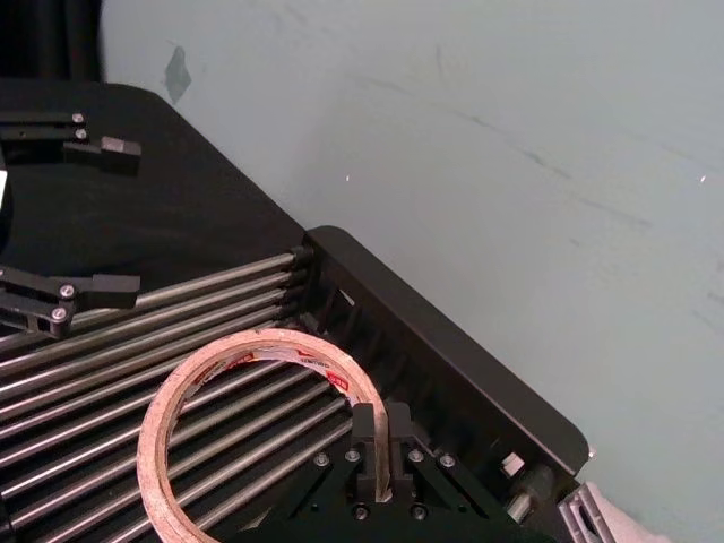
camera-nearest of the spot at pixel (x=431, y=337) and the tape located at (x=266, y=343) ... The tape located at (x=266, y=343)
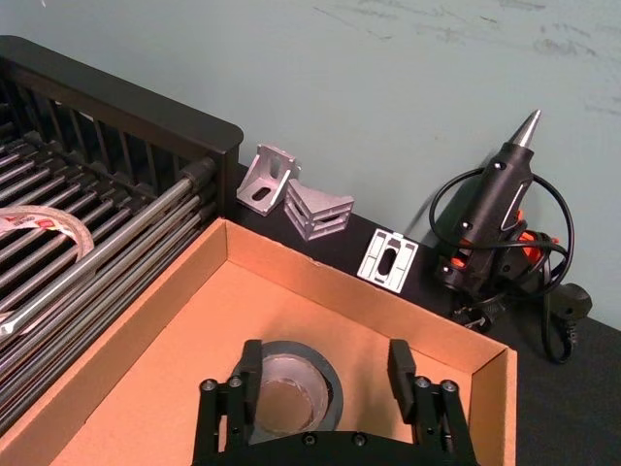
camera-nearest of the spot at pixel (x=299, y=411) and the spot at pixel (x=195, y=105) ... The spot at pixel (x=299, y=411)
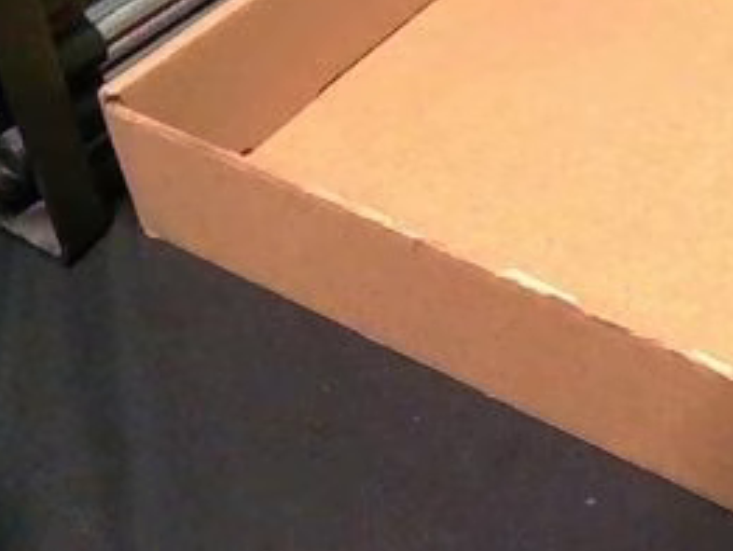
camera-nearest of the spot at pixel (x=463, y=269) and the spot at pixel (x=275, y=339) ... The spot at pixel (x=463, y=269)
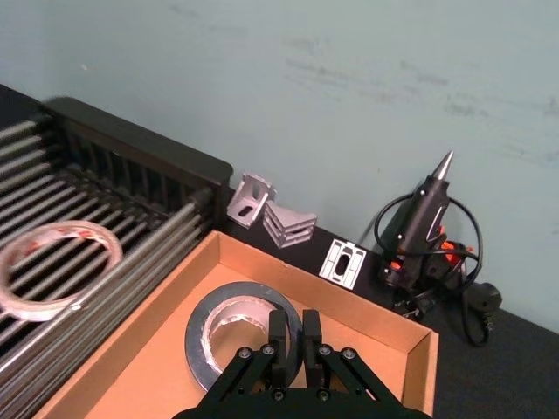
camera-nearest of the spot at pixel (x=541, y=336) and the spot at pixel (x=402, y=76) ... The spot at pixel (x=402, y=76)
